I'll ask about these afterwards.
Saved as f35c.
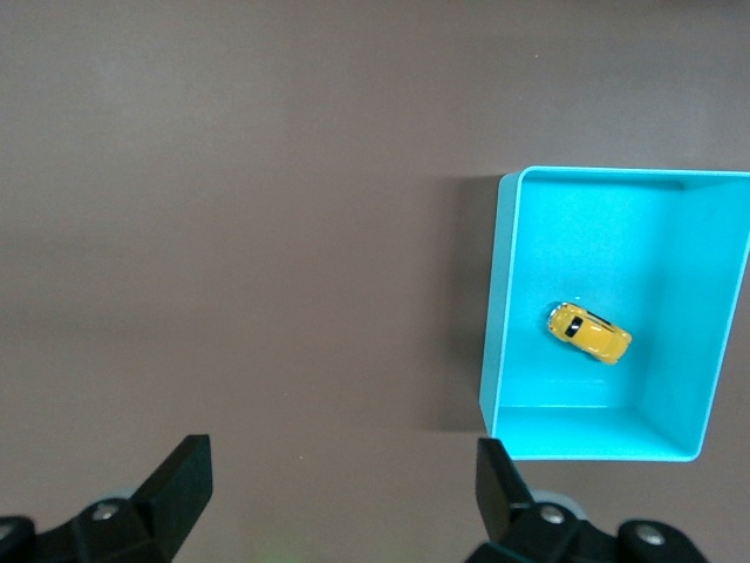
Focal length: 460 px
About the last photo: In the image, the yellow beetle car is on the right.
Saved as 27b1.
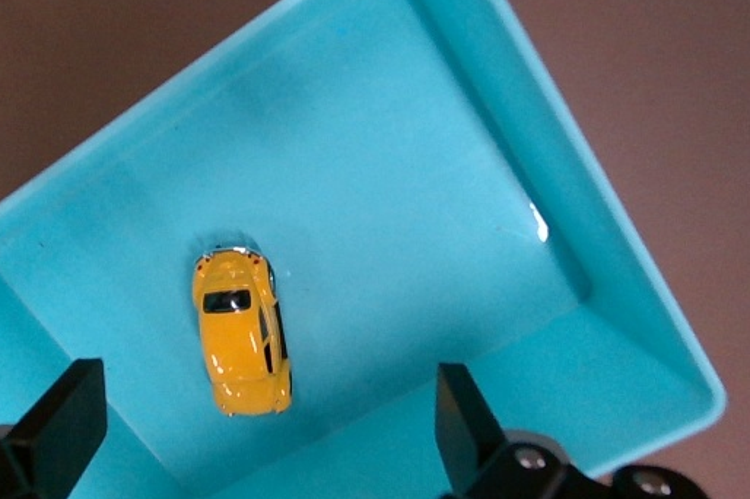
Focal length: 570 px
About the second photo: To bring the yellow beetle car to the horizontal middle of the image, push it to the right.
